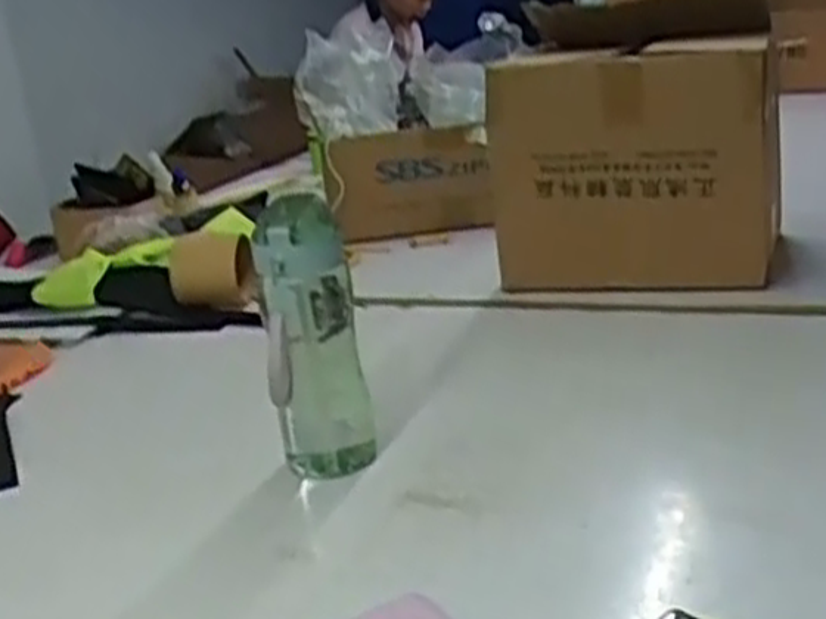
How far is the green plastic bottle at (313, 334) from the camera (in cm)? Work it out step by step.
Edges: (289, 192), (335, 478)
Physical span: about 22.0 cm
Apparent span = sqrt((335 - 289)^2 + (478 - 192)^2) = 290 px
Focal length: about 1100 px
Depth = focal length * physical span / apparent span = 1100 * 22.0 / 290 = 83.4 cm
